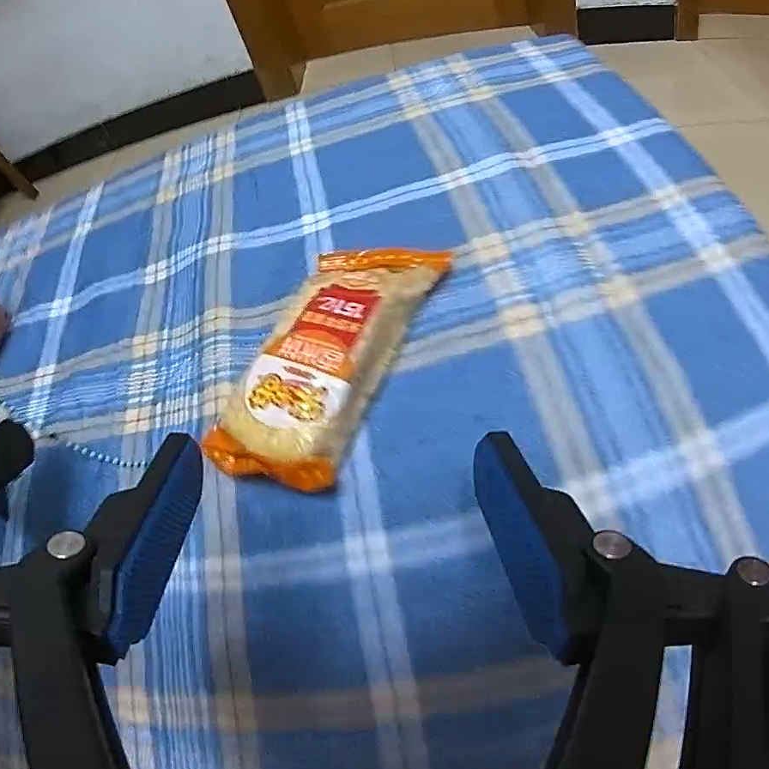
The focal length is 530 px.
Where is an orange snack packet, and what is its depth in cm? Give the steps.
Position in the image: (330, 364)
Edge pixels: (274, 328), (380, 385)
Span in pixels = √((380 − 274)² + (385 − 328)²) = 120 px
Physical span ≈ 4.1 cm
Depth = focal length × physical span ÷ span in pixels = 530 × 4.1 ÷ 120 = 18.1 cm
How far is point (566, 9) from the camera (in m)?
1.25
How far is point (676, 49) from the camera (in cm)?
122.0
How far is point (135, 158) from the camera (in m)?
1.62
